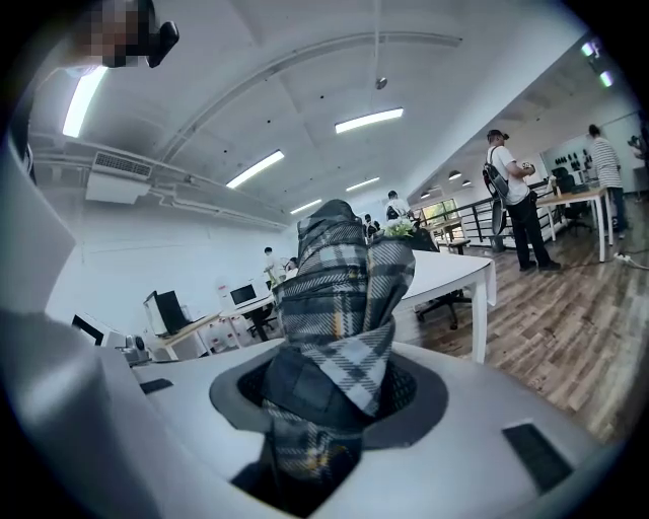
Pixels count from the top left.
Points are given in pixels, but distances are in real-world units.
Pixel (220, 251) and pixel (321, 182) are 4.69 metres apart.
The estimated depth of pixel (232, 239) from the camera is 3.87 metres.
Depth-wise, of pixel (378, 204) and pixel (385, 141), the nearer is pixel (385, 141).
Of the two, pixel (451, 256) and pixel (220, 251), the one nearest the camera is pixel (451, 256).
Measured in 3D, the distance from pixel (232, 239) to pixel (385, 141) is 5.63 metres.
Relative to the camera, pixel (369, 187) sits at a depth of 6.07 metres.
